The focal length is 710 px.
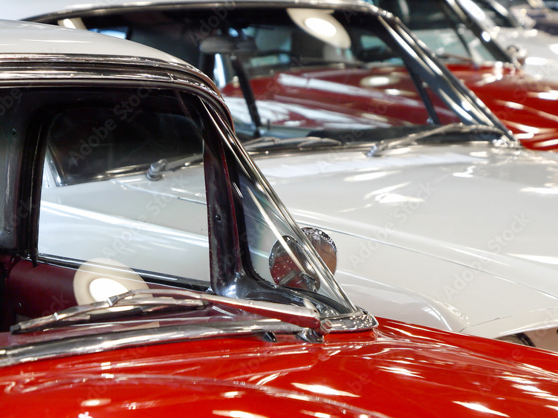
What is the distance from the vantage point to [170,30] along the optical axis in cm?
287

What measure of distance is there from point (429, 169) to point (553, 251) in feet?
2.48

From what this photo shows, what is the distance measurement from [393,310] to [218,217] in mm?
674

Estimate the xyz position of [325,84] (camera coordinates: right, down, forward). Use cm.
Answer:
(25, -67, 380)

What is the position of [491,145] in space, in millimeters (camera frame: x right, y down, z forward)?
(971, -289, 3232)

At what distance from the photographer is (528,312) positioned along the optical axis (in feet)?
6.50

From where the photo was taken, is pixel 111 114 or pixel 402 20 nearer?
pixel 111 114

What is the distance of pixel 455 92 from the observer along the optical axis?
336 centimetres

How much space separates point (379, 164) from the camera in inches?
112

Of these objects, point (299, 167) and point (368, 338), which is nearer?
point (368, 338)

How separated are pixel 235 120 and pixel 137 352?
1.89 meters

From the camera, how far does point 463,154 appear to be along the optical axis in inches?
120

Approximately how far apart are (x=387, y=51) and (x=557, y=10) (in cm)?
484

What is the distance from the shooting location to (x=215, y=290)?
5.36 ft

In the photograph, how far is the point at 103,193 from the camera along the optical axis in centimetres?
219

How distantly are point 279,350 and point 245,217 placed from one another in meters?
0.39

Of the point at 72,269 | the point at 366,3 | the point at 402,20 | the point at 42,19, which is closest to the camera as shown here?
the point at 72,269

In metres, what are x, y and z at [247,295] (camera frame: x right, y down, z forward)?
(-0.07, 0.19, 1.60)

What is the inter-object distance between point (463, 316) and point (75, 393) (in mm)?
1211

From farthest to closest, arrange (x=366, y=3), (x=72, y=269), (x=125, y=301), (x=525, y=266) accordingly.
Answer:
1. (x=366, y=3)
2. (x=525, y=266)
3. (x=72, y=269)
4. (x=125, y=301)

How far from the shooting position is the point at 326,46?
3583 millimetres

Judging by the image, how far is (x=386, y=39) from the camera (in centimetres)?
349

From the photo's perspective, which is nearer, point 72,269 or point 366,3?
point 72,269
